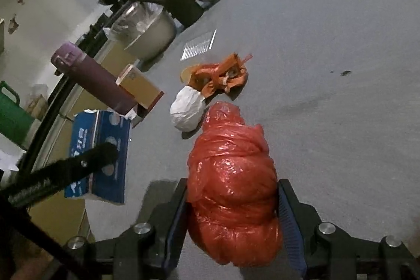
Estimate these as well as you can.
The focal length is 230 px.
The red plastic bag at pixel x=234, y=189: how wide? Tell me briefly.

About 4.2 cm across.

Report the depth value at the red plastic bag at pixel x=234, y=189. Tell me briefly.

9.3 cm or so.

